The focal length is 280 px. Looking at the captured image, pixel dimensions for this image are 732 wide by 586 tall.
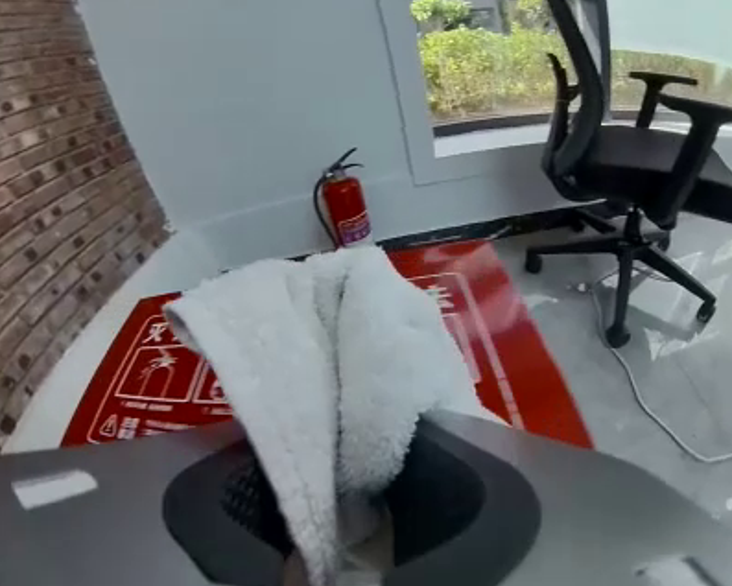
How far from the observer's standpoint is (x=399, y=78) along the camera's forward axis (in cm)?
73.2

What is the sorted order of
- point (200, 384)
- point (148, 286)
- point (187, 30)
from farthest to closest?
point (148, 286)
point (187, 30)
point (200, 384)

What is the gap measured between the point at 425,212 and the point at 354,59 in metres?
0.597

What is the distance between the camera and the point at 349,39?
0.660 m

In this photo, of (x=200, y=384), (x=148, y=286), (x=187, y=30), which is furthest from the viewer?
(x=148, y=286)

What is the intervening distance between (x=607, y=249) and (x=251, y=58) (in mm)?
1312

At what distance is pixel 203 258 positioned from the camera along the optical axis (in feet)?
3.794

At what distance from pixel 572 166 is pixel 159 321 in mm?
828

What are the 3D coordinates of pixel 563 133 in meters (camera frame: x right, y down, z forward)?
(0.539, -0.419, 0.593)

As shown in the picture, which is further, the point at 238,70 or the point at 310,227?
the point at 310,227

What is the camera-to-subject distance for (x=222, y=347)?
0.070 m

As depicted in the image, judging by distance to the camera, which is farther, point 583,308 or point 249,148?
point 249,148

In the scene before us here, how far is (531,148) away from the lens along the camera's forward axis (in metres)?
0.855

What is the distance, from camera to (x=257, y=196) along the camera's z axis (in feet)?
3.270

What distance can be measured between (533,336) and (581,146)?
61.9cm

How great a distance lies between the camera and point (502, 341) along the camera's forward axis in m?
0.156

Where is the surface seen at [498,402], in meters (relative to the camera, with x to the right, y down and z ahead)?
(0.067, 0.057, 0.132)

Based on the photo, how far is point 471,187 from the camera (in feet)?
3.162

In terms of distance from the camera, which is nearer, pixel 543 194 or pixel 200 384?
pixel 200 384

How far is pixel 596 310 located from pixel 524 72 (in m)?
1.072

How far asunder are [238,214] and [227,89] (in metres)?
0.481

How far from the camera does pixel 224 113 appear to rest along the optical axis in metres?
0.789

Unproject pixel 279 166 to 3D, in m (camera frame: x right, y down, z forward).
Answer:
(-0.317, -0.458, 0.927)
